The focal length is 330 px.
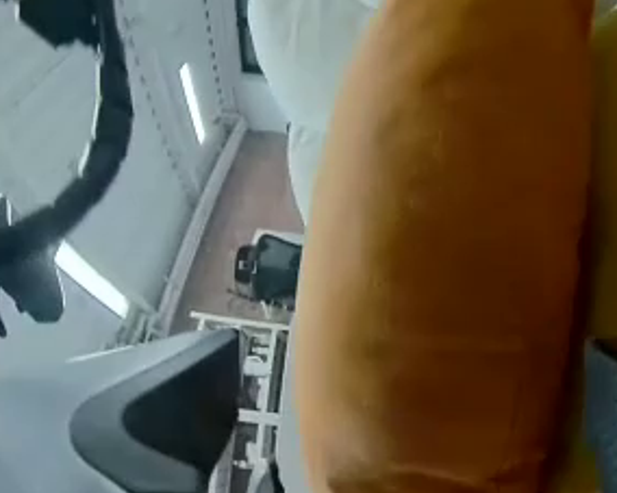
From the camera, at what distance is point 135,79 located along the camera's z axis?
3.316 m

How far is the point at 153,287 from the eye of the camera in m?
4.461

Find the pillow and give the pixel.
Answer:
(450, 263)

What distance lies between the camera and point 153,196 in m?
4.187

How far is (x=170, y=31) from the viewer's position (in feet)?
11.529

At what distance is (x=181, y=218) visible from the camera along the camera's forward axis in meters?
4.949

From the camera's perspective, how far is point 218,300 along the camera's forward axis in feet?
13.887

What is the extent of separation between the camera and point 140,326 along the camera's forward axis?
3842mm

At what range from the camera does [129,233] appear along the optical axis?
149.88 inches
